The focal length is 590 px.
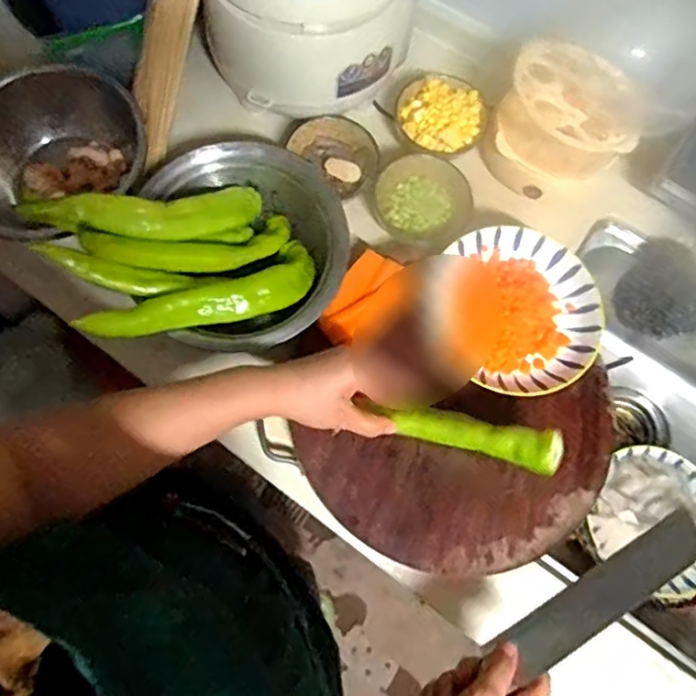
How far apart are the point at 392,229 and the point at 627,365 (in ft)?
1.410

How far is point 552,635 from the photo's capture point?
1.688 feet

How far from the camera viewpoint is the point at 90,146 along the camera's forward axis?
0.683 metres

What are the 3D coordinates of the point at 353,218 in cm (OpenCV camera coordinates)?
(0.5, -15.3, 68.2)

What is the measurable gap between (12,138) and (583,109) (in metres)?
0.647

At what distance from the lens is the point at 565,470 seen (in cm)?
60.1

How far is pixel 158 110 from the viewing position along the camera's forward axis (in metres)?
0.641

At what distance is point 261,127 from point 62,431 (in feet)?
1.699

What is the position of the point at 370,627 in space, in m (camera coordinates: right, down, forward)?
(0.045, 0.607, 1.391)

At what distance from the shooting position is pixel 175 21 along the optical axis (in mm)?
578

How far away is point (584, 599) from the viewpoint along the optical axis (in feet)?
1.708

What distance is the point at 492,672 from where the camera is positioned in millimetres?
483

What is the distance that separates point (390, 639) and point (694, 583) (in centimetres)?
76.4

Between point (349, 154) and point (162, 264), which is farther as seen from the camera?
point (349, 154)

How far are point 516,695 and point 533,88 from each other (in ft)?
1.789

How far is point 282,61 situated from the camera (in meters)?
0.596

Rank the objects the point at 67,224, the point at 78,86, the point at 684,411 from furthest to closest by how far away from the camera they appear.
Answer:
the point at 684,411 > the point at 78,86 > the point at 67,224

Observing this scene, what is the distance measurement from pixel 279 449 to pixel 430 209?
12.48 inches

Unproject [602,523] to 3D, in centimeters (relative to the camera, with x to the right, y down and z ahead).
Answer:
(31.4, 21.3, 79.4)

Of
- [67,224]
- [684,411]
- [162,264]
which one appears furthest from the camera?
[684,411]

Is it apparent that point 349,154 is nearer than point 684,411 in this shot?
Yes

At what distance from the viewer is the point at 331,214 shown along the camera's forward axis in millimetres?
605
